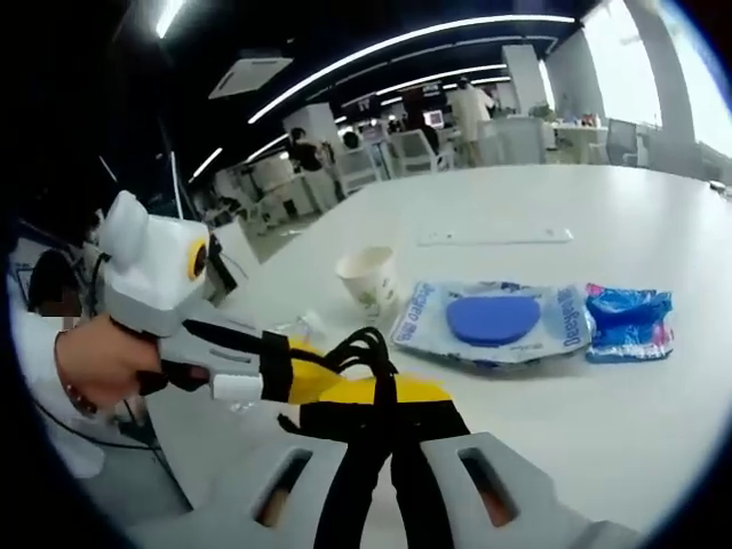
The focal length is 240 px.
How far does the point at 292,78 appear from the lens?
3.167 meters

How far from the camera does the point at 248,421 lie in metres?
0.219

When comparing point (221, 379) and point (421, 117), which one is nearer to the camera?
point (221, 379)

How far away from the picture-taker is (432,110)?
2679mm

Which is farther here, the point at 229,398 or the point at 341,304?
the point at 341,304

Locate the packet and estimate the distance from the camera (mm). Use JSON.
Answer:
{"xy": [492, 323], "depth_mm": 230}

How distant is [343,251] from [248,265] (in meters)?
1.635

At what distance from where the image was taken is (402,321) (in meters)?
0.278

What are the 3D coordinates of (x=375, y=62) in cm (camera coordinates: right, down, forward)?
(-7.2, -429.1, 370.9)

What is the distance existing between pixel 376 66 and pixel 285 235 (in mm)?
4015

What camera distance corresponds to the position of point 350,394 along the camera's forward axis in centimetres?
8.8

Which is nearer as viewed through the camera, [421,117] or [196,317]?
[196,317]

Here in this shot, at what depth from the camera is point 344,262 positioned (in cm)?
31.9

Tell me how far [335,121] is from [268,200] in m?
2.464

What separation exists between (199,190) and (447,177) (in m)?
5.314

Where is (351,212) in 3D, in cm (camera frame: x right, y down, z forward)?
(-9.2, -18.6, 79.9)

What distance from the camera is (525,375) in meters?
0.182

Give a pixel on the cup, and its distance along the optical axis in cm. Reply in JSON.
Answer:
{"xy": [370, 278], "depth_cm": 27.5}

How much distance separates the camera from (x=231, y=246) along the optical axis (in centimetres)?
169.3
